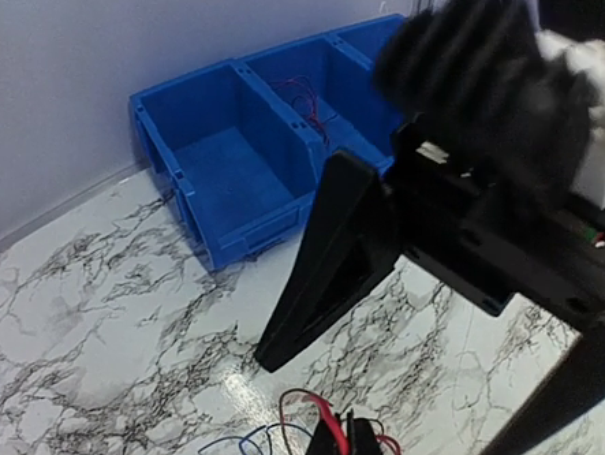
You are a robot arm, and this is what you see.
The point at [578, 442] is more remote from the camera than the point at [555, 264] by 279 mm.
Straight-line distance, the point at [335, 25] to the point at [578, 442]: 700 mm.
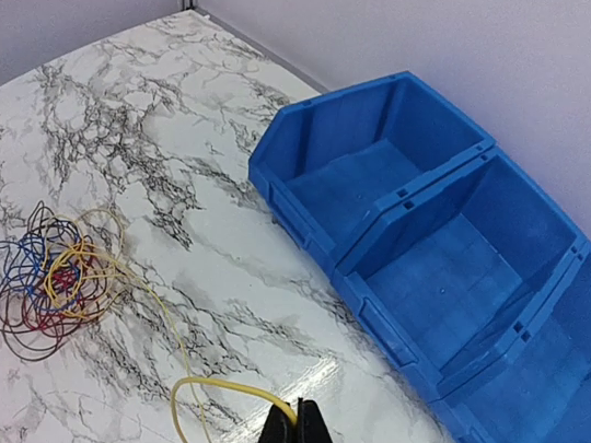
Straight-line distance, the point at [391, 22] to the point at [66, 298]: 517 mm.
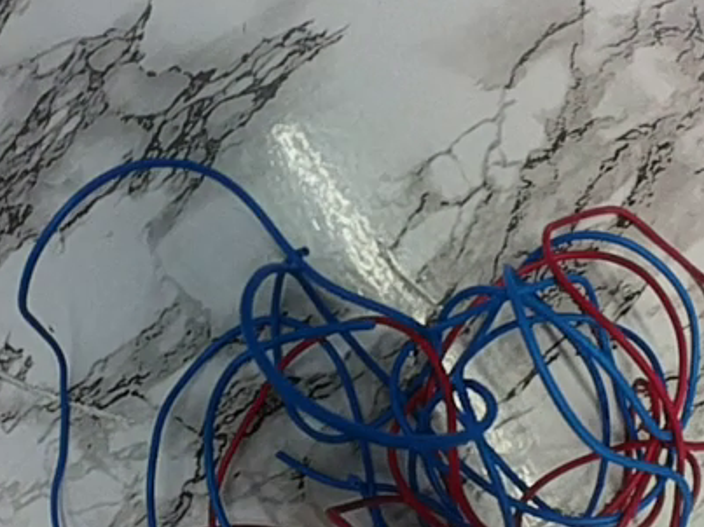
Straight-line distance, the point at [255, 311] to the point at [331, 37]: 74 mm.
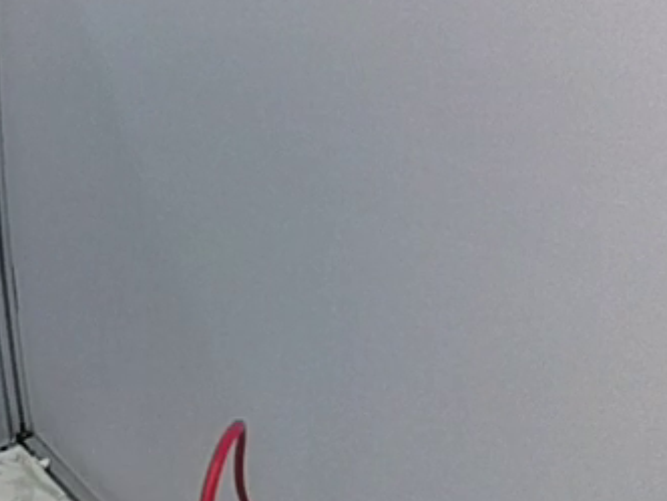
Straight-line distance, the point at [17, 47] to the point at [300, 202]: 472 mm.
